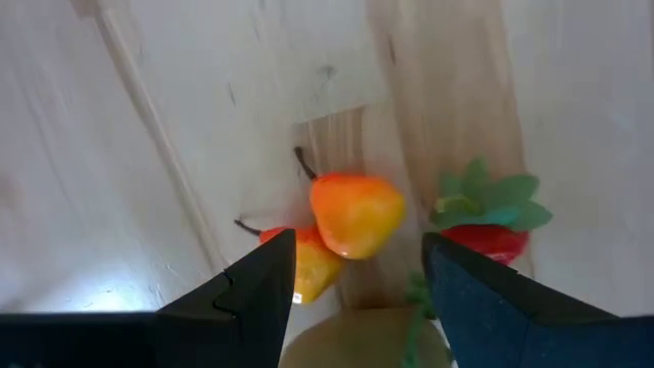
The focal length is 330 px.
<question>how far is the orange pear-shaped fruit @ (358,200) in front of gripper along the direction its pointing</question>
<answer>0.7 cm.</answer>
